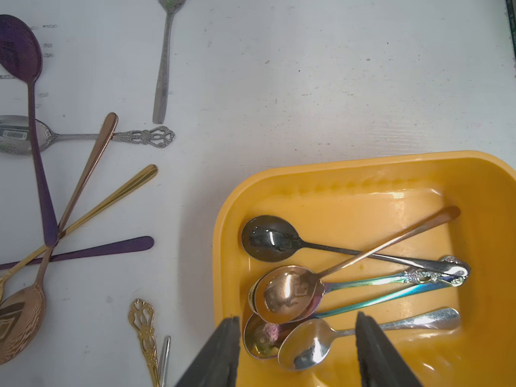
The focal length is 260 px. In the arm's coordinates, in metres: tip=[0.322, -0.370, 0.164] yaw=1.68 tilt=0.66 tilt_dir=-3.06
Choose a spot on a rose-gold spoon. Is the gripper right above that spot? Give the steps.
Rose-gold spoon: pixel (288, 295)
Spot straight below the gripper: (278, 269)
Error right in the image ~ 0.009 m
Error up in the image ~ -0.018 m
Image right, in the arm's axes = (cos(yaw), sin(yaw)) = (cos(1.68), sin(1.68)) = (-0.109, 0.994)
Image up, in the arm's axes = (-sin(yaw), cos(yaw)) = (-0.994, -0.109)
Move = error right * image right + error up * image up = 0.009 * (-0.109, 0.994) + (-0.018) * (-0.994, -0.109) = (0.017, 0.011) m
Goal = tip + move = (0.322, -0.370) + (0.017, 0.011) = (0.339, -0.359) m
Length of the move = sqrt(0.017**2 + 0.011**2) = 0.02025 m
Lined up (within 0.02 m)? 0.02025 >= 0.02, so no
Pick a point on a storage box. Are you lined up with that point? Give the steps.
Storage box: pixel (515, 209)
Spot straight below the gripper: (278, 269)
Error right in the image ~ 0.192 m
Error up in the image ~ 0.046 m
Image right, in the arm's axes = (cos(yaw), sin(yaw)) = (cos(1.68), sin(1.68)) = (-0.109, 0.994)
Image up, in the arm's axes = (-sin(yaw), cos(yaw)) = (-0.994, -0.109)
Move = error right * image right + error up * image up = 0.192 * (-0.109, 0.994) + 0.046 * (-0.994, -0.109) = (-0.067, 0.186) m
Goal = tip + move = (0.322, -0.370) + (-0.067, 0.186) = (0.255, -0.184) m
Length of the move = sqrt((-0.067)**2 + 0.186**2) = 0.198 m
Lined up (within 0.02 m)? 0.198 >= 0.02, so no
